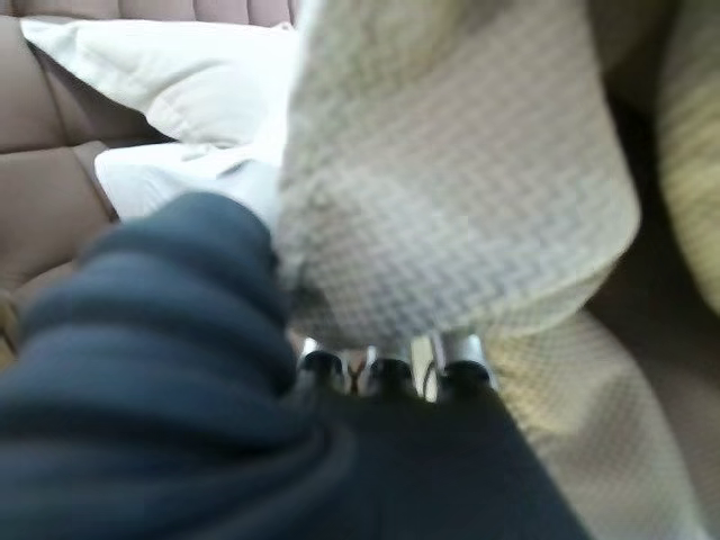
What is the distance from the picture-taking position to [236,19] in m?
0.898

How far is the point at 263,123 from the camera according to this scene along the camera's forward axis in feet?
1.860

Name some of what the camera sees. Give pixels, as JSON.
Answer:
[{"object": "white pillow", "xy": [168, 68]}, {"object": "waffle-textured cover", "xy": [450, 201]}]

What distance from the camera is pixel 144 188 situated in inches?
21.13
